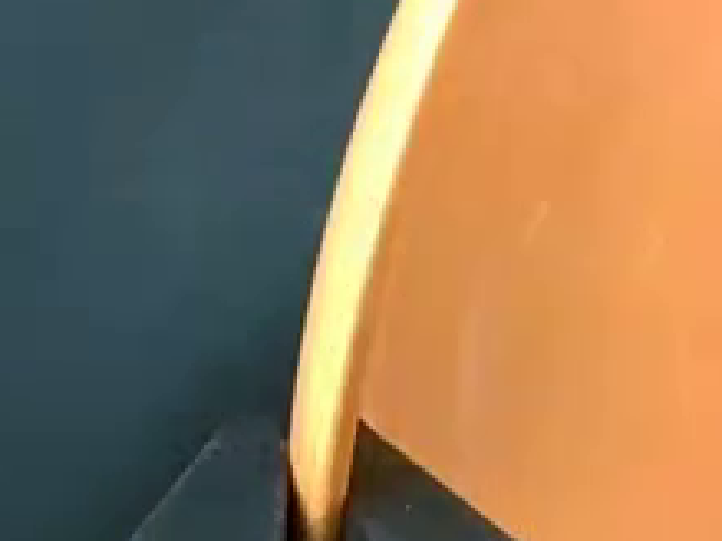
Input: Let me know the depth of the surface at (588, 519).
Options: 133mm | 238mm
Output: 133mm
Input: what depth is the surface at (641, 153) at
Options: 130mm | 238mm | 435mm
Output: 130mm
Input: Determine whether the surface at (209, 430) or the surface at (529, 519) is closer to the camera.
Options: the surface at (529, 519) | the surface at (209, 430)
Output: the surface at (529, 519)
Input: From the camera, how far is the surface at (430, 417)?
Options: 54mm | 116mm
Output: 116mm
